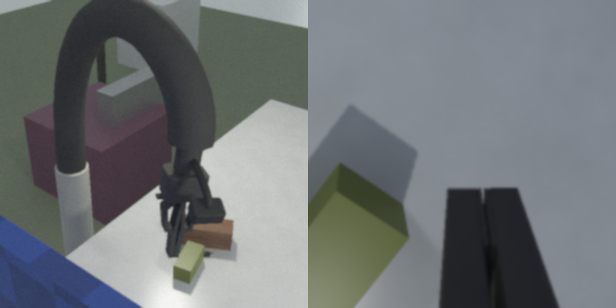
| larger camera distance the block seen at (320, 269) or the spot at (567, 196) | The spot at (567, 196). |
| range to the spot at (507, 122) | 266 mm. |
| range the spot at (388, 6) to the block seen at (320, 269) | 117 mm. |
